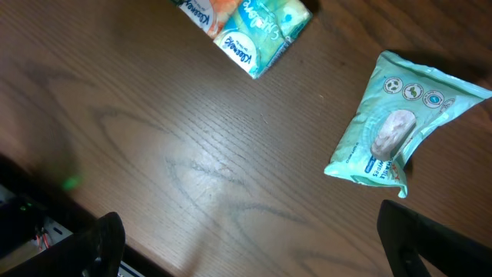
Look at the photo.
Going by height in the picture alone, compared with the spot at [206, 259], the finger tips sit higher.
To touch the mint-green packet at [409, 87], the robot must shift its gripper 13.3 centimeters to the right, 2.5 centimeters up and 12.9 centimeters forward.
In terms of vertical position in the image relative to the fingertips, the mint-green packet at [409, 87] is further up.
